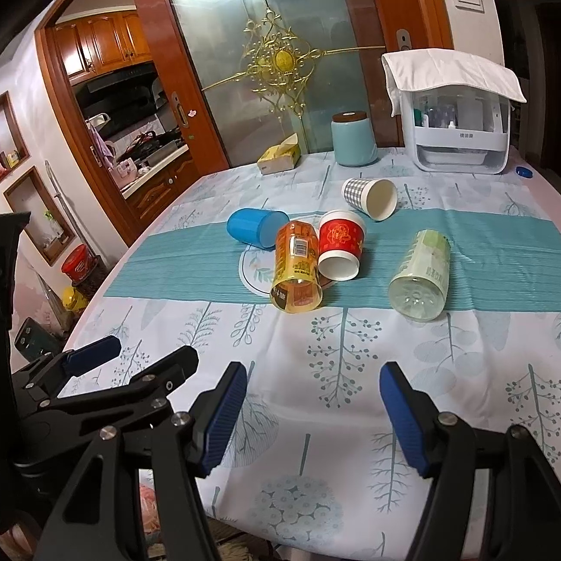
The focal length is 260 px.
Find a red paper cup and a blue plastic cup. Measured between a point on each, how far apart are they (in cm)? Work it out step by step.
Red paper cup: at (341, 244), depth ≈ 32.6 cm
Blue plastic cup: at (254, 228), depth ≈ 40.4 cm
Gap across the image ≈ 13.6 cm
Depth gap = 40.4 − 32.6 = 7.8 cm
Distance = √(gap across the image² + depth gap²) = √(13.6² + 7.8²) = 15.7 cm
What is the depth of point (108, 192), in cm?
100.3
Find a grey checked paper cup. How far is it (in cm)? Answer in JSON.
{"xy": [370, 196], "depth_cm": 40.3}
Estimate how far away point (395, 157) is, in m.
0.614
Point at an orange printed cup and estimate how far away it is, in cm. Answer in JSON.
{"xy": [296, 266], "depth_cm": 30.8}
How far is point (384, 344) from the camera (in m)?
0.283
